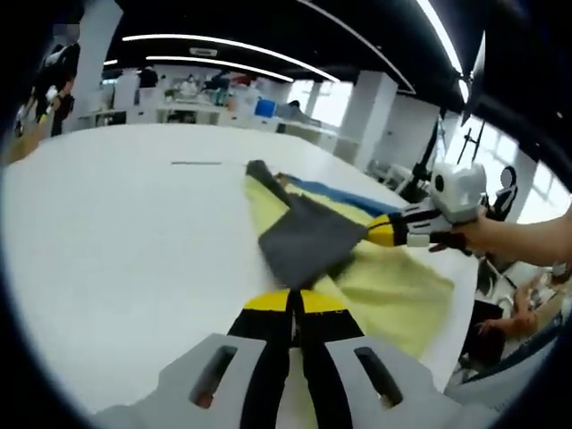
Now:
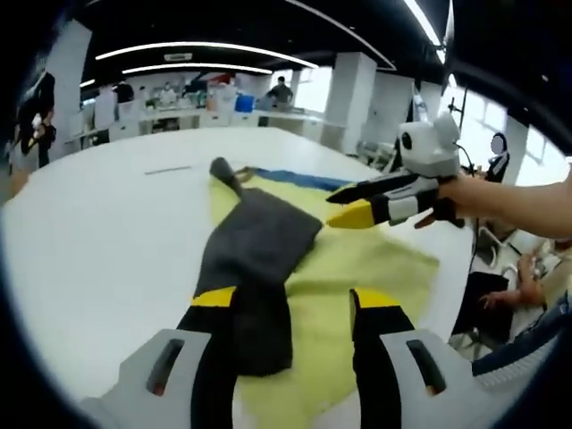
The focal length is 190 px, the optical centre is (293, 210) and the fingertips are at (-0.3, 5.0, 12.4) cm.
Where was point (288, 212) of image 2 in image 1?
[337, 224]
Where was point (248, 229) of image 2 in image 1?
[298, 234]
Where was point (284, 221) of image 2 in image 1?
[332, 232]
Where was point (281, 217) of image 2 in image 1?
[328, 228]
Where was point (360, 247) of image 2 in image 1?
[387, 262]
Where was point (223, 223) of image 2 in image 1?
[274, 226]
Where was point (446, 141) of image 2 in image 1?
[474, 192]
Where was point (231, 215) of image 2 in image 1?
[281, 219]
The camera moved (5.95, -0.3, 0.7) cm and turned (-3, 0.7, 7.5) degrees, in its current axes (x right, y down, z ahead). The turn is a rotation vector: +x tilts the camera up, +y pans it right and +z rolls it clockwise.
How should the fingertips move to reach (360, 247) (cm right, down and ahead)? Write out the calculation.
Same point in image 1: (387, 262)
Lens distortion: too large to triangulate
Depth ≈ 26.4 cm
Right of the camera ≈ 9.8 cm
Down from the camera ≈ 5.4 cm
Offset = (right, down, depth) - fingertips = (9.8, 5.4, 26.4) - (-0.3, 5.0, 12.4) = (10.1, 0.4, 14.0) cm
If I closed now, would that point be between the fingertips? no
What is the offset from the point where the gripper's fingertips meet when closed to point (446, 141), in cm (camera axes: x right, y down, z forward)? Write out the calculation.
Same point in image 1: (474, 192)
Lens distortion: too large to triangulate
Depth ≈ 15.2 cm
Right of the camera ≈ 17.3 cm
Down from the camera ≈ -7.8 cm
Offset = (right, down, depth) - fingertips = (17.3, -7.8, 15.2) - (-0.3, 5.0, 12.4) = (17.6, -12.8, 2.8) cm
If I closed now, would that point be between the fingertips? no
